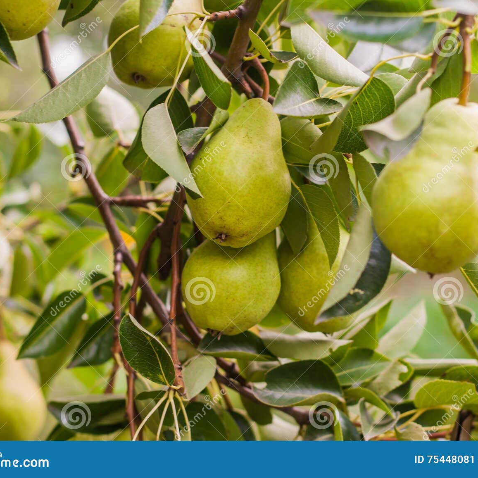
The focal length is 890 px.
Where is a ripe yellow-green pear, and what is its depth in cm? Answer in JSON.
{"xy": [441, 192], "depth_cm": 41.7}
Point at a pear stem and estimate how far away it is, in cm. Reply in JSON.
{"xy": [466, 57], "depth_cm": 42.8}
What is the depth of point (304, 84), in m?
0.529
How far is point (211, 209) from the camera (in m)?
0.523
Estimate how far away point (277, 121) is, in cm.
54.7
